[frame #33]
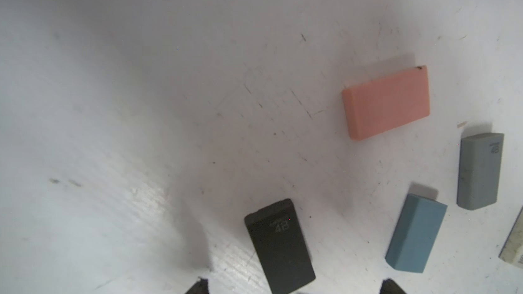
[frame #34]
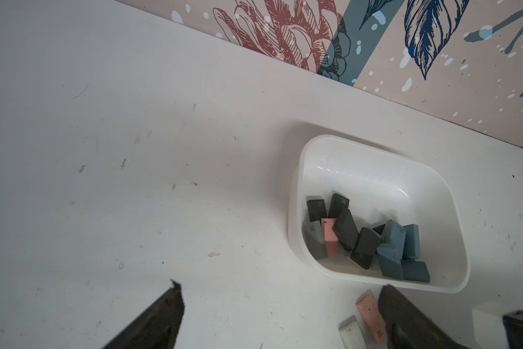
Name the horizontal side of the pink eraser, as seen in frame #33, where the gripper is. left
